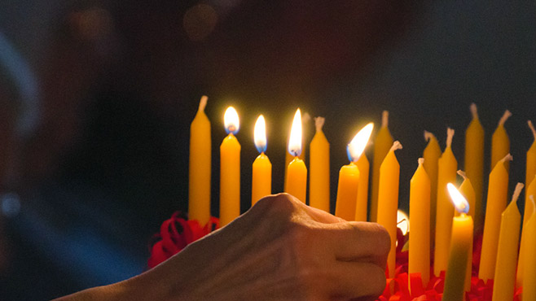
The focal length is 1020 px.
What's the straight distance from the surface at (197, 264) over to the candle flame at (296, 135), in m? No need to be exact. Answer in a sentence.
Answer:
The actual distance between the surface at (197, 264) and the candle flame at (296, 135) is close to 0.13 meters.
From where this photo was taken, how far away is the candle flame at (296, 135), in m? No need to be exact. Answer in a sentence.
Answer:
The candle flame at (296, 135) lies at roughly 0.70 meters from the camera.
Let me know the depth of the surface at (319, 185). Give it in m. No need to be exact. Answer in a sentence.
Answer:
In this image, the depth of the surface at (319, 185) is roughly 0.72 meters.
What distance separates the surface at (197, 264) from the camera, in m? No need to be exact. Answer in a sentence.
Answer:
The surface at (197, 264) appears at a camera distance of 0.62 meters.
Range to the surface at (461, 226), in m? No need to be exact. Answer in a sentence.
Answer:
The camera sees the surface at (461, 226) at a depth of 0.55 meters.
How far from the camera would you say the surface at (453, 60) is, in m? No need to be exact. Answer in a sentence.
Answer:
The depth of the surface at (453, 60) is 1.03 meters.
